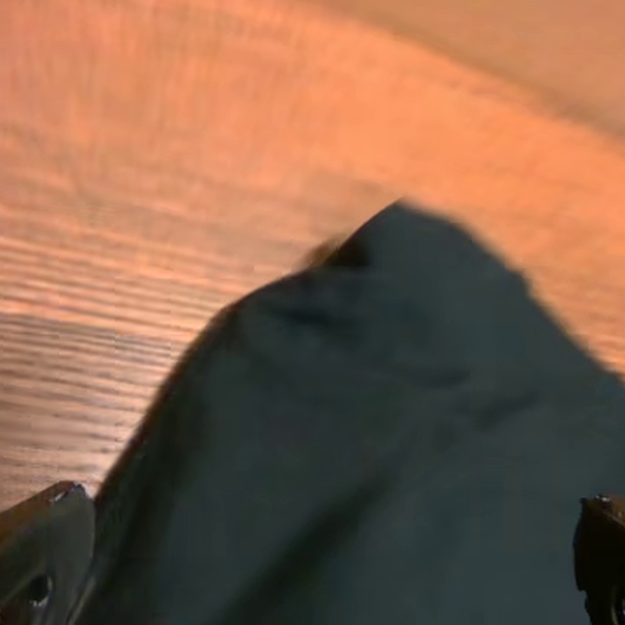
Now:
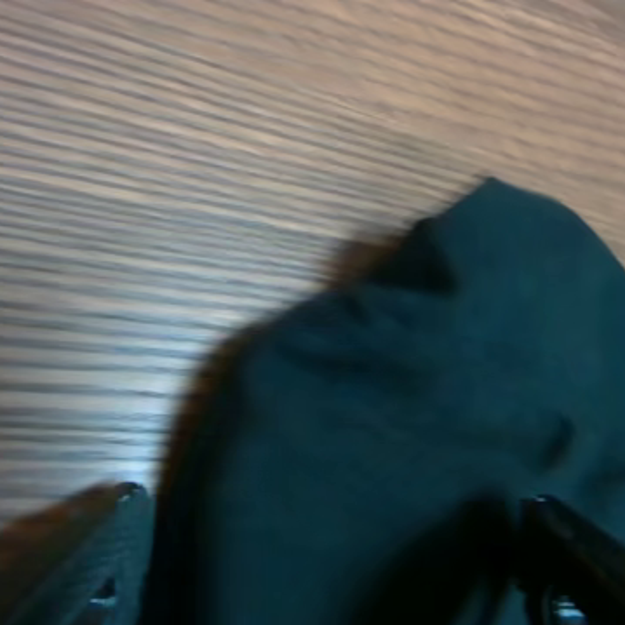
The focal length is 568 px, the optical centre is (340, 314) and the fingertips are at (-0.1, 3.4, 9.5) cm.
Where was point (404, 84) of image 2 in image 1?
[368, 148]
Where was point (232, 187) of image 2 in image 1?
[244, 212]
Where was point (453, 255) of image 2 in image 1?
[374, 246]
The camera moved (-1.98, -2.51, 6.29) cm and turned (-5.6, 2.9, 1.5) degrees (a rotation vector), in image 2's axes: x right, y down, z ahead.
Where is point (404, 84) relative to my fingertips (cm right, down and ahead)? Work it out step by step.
Match in image 1: (368, 148)
Lens distortion: small
Without the rotation = (368, 148) rotated by (5.6, -2.9, -1.5) degrees = (334, 86)
Shift in x = 334 - 404 = -70 px
Pixels from centre = 334 - 340 = -6 px
Depth = (focal length * move right - pixels from centre * move ahead) / shift = (568 * (-1.98) - (-6) * 6.29) / (-70) = (-1124.64 - (-37.74)) / (-70) = -1086.9 / (-70) = 15.5 cm
Right of the camera = (x - centre x) * depth / focal length = (404 - 340) * 15.5 / 568 = 1.7 cm
Down from the camera = (y - centre y) * depth / focal length = (84 - 314) * 15.5 / 568 = -6.3 cm
From the fingertips = (right, down, depth) - fingertips = (1.7, -6.3, 15.5) - (-0.1, 3.4, 9.5) = (1.8, -9.7, 6.0) cm
Would the fingertips close on that exact spot? no
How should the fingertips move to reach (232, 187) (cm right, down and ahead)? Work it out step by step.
Match in image 1: (244, 212)
Lens distortion: small
Without the rotation = (244, 212) rotated by (5.6, -2.9, -1.5) degrees = (208, 155)
Shift in y = 155 - 187 = -32 px
Pixels from centre = 155 - 314 = -159 px
Depth = (focal length * move down - pixels from centre * move ahead) / shift = (568 * (-2.51) - (-159) * 6.29) / (-32) = (-1425.68 - (-1000.11)) / (-32) = -425.57 / (-32) = 13.3 cm
Right of the camera = (x - centre x) * depth / focal length = (232 - 340) * 13.3 / 568 = -2.5 cm
Down from the camera = (y - centre y) * depth / focal length = (187 - 314) * 13.3 / 568 = -3.0 cm
From the fingertips = (right, down, depth) - fingertips = (-2.5, -3.0, 13.3) - (-0.1, 3.4, 9.5) = (-2.4, -6.4, 3.8) cm
Would the fingertips close on that exact spot? no
